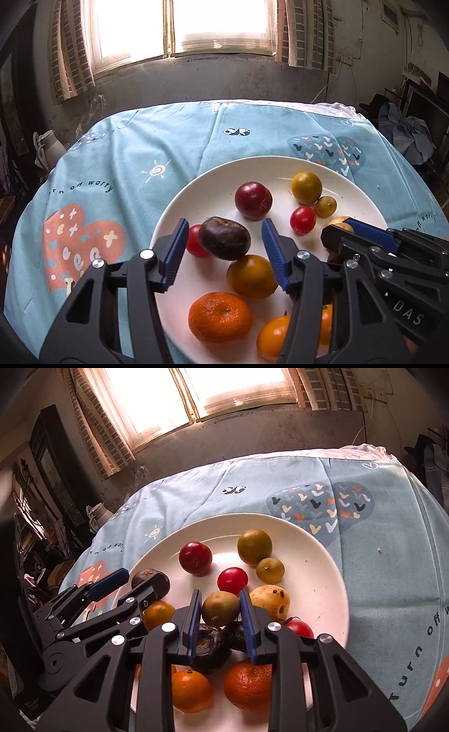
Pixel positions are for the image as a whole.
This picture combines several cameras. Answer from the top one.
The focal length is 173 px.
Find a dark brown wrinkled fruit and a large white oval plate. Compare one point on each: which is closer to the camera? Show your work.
Dark brown wrinkled fruit: at (224, 238), depth ≈ 11.4 cm
Large white oval plate: at (362, 195), depth ≈ 16.9 cm
Compare the depths: 11.4 < 16.9
Answer: dark brown wrinkled fruit
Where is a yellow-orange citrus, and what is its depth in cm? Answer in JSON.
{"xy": [251, 275], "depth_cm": 11.0}
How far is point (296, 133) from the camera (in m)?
0.324
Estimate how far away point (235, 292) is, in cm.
12.7
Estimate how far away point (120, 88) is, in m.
0.756
